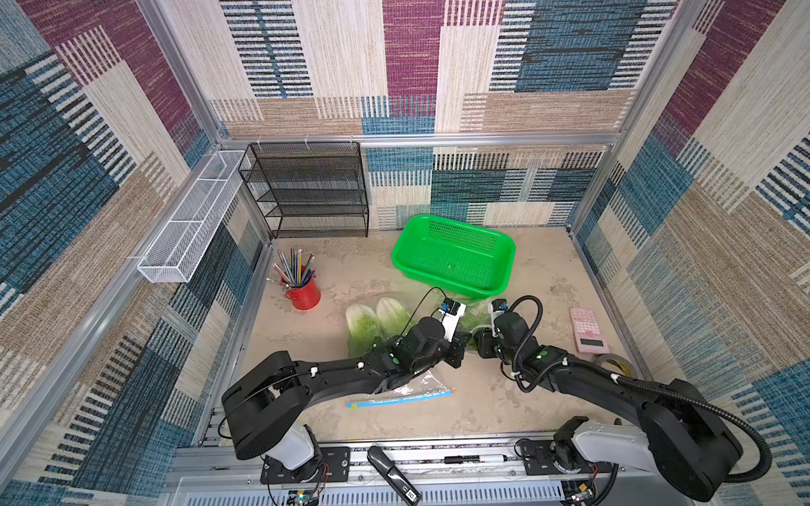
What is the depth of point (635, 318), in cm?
94.3
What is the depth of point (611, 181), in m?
1.037
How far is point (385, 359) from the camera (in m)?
0.626
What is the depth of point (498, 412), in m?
0.822
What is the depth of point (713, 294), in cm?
69.4
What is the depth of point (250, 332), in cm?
98.4
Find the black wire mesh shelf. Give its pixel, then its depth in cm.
(301, 189), 111.4 cm
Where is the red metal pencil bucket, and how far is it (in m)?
(305, 298), 1.039 m
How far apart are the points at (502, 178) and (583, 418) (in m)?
0.756
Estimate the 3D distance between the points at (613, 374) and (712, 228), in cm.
45.4
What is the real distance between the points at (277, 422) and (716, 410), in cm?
56.6
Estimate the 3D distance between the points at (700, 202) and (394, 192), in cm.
82.8
